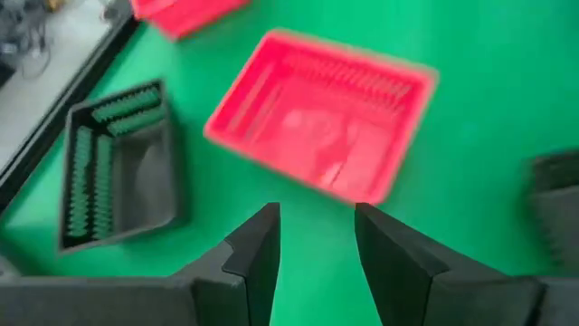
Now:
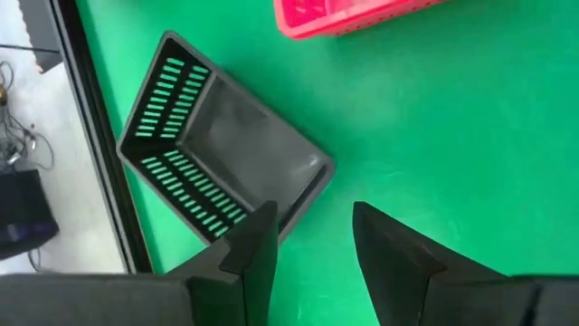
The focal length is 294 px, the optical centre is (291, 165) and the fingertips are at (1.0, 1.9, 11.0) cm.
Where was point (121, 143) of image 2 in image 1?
[77, 110]
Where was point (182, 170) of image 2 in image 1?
[98, 156]
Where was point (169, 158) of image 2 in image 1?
[98, 142]
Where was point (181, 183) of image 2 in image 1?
[87, 164]
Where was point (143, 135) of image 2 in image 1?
[95, 117]
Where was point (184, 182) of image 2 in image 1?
[90, 165]
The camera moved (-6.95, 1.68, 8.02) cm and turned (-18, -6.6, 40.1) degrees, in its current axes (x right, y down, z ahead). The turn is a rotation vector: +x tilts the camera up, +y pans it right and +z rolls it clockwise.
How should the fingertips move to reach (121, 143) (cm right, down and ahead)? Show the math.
Match in image 1: (77, 110)
Lens distortion: small, but the parallax is too slight for a reliable depth
Depth: about 23.9 cm
Right of the camera: about -14.0 cm
Down from the camera: about -1.8 cm
From the fingertips = (right, down, depth) - fingertips = (-14.0, -1.8, 23.9) - (1.0, 1.9, 11.0) = (-15.0, -3.7, 12.9) cm
Between the fingers? no
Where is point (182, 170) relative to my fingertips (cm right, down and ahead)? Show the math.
Match in image 1: (98, 156)
Lens distortion: small
Without the rotation = (98, 156) rotated by (18, 6.6, -40.1) degrees = (149, 181)
Parallax in x = 149 - 182 = -33 px
Pixels from centre = 149 - 291 = -142 px
Depth = (focal length * move right - pixels from centre * move ahead) / parallax = (294 * (-6.95) - (-142) * 8.02) / (-33) = (-2043.3 - (-1138.84)) / (-33) = -904.46 / (-33) = 27.4 cm
Right of the camera = (x - centre x) * depth / focal length = (182 - 291) * 27.4 / 294 = -10.2 cm
Down from the camera = (y - centre y) * depth / focal length = (170 - 165) * 27.4 / 294 = 0.5 cm
From the fingertips = (right, down, depth) - fingertips = (-10.2, 0.5, 27.4) - (1.0, 1.9, 11.0) = (-11.2, -1.4, 16.4) cm
Between the fingers? no
